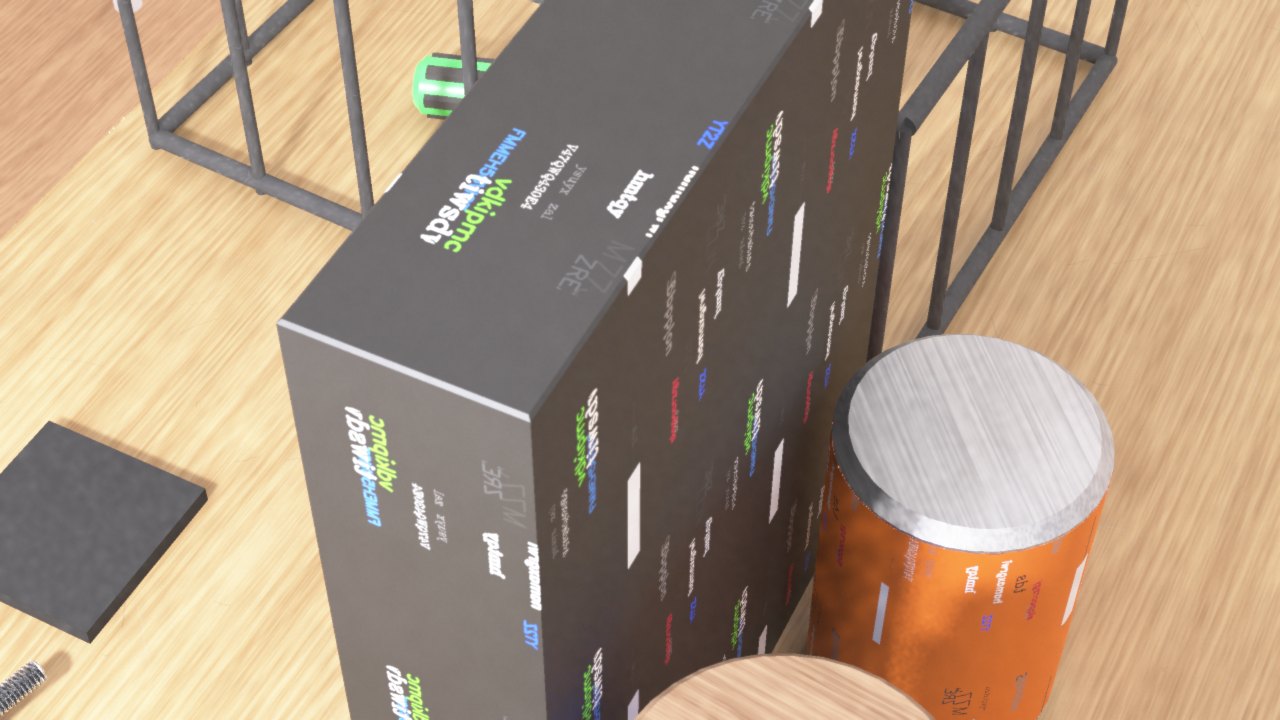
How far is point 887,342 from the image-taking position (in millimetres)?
710

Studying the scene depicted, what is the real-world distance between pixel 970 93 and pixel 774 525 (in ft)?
0.498

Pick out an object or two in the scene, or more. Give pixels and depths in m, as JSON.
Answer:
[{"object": "tile", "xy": [84, 528], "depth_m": 0.648}]

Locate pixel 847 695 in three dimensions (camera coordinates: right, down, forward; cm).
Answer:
(4.5, 7.2, 44.4)

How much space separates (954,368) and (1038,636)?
0.076 metres

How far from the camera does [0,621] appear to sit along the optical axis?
632mm

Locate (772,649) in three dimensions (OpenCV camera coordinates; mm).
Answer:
(40, 87, 624)

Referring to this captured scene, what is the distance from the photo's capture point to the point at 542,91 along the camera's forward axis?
0.410m

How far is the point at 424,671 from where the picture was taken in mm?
436

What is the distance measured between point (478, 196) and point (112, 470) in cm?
31.4

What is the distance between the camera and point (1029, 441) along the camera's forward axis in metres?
0.539

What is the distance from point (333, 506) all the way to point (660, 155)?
94 millimetres

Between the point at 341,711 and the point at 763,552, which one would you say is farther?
the point at 341,711

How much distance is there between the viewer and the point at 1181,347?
709 millimetres

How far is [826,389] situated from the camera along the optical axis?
567mm

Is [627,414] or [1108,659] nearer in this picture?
[627,414]

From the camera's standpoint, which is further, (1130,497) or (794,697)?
(1130,497)

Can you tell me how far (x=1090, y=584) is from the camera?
64.3cm
